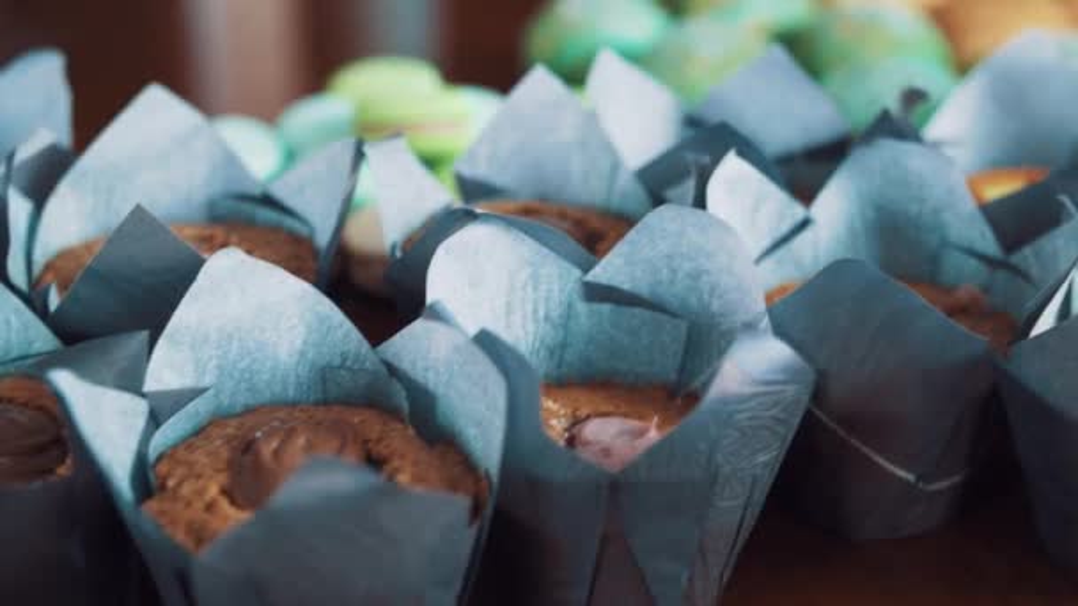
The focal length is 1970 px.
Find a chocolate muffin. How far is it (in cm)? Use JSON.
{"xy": [277, 450], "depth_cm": 41.6}
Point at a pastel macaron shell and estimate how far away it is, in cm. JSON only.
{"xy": [703, 54], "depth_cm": 62.8}
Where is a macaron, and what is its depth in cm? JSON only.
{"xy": [406, 105], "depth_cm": 62.0}
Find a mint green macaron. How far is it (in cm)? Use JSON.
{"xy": [889, 87], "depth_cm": 59.8}
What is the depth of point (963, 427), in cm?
45.4
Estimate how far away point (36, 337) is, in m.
0.455
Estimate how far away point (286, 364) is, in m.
0.440
